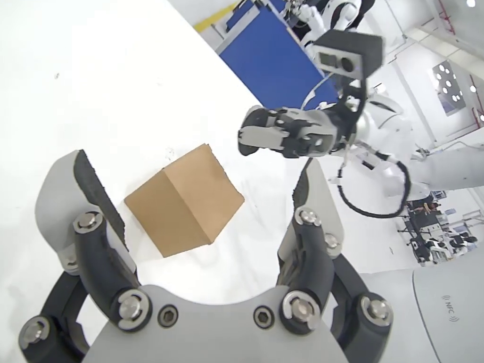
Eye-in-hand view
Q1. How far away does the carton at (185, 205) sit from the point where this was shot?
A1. 20.5 centimetres

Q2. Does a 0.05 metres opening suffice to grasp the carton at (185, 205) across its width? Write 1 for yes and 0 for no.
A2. 0

